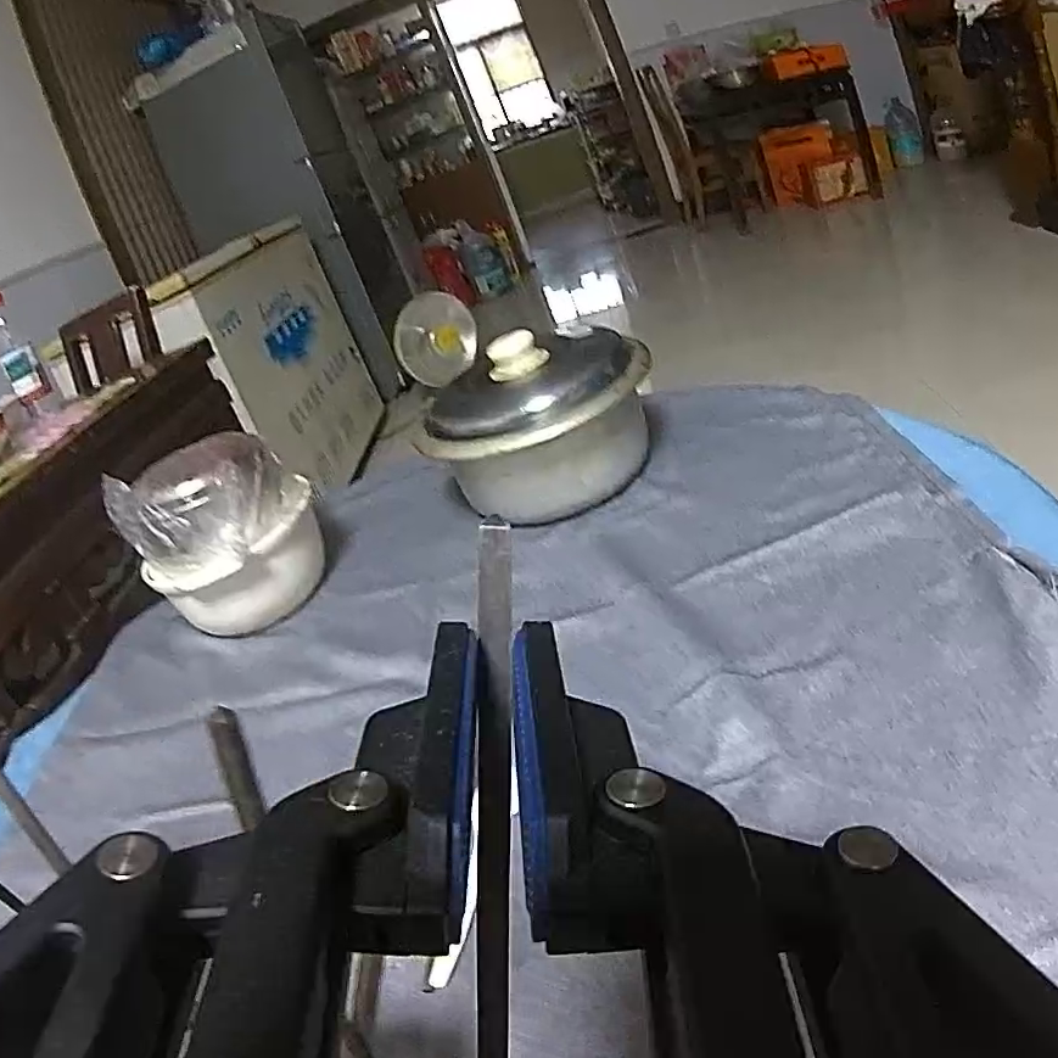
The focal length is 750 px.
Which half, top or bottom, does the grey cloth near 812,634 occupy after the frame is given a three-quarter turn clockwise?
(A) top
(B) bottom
A
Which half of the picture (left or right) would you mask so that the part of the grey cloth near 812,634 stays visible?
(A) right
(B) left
B
